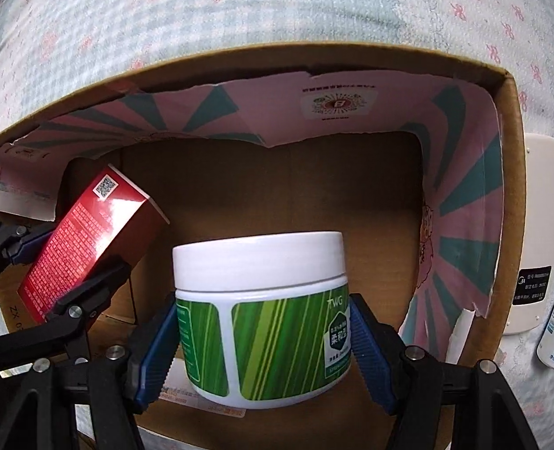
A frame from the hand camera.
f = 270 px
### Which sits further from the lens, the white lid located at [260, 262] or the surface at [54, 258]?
surface at [54, 258]

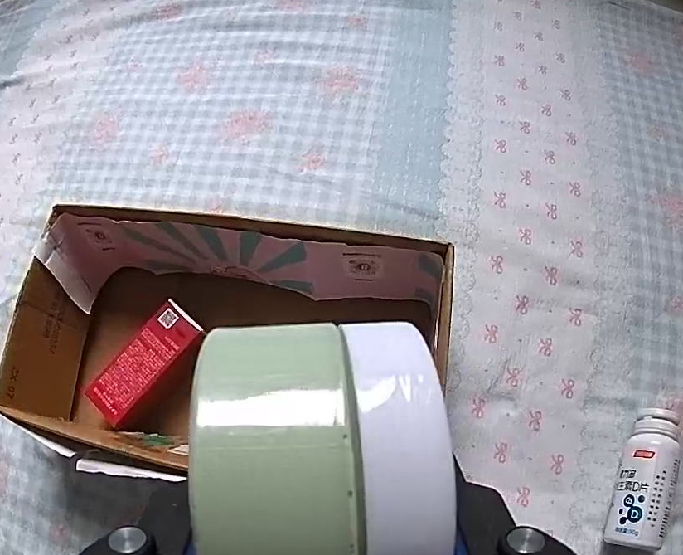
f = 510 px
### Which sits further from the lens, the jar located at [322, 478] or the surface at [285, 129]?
surface at [285, 129]

